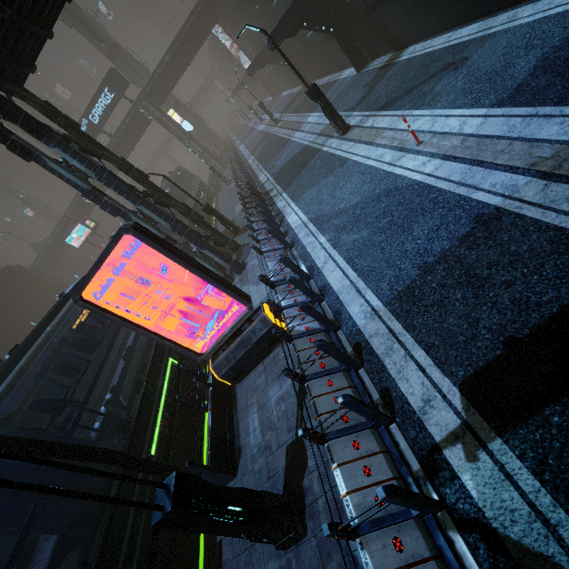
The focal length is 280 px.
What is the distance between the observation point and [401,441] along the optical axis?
4383mm

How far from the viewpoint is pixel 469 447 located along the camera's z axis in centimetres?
377

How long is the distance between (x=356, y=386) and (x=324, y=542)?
2412 millimetres

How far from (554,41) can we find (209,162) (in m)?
36.6

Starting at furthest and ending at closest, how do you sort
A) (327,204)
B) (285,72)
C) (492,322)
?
1. (285,72)
2. (327,204)
3. (492,322)

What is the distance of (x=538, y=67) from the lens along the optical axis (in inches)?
257

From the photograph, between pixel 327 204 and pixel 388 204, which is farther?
pixel 327 204

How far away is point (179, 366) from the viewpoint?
31.2 feet

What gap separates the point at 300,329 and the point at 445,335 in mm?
3066

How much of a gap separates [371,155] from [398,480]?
9.77 metres

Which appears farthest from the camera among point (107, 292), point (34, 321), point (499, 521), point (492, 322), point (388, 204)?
point (34, 321)

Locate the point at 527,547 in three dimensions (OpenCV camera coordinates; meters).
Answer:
(2.55, 2.75, 2.98)

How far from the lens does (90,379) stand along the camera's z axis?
7324 millimetres

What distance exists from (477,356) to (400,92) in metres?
11.1

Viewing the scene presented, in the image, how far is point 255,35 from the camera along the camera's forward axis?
28.9 metres

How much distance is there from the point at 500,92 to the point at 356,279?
5776 mm

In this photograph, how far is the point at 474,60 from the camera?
28.1 feet

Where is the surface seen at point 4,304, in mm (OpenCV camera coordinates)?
(-31726, 2270, 32281)

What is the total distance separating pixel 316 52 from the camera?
21.2 metres

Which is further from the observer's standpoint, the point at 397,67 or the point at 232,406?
the point at 397,67

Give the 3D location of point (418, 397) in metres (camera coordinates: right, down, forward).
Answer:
(2.15, 1.82, 4.58)

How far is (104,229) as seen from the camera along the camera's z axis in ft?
187

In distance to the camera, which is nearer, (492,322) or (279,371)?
(492,322)
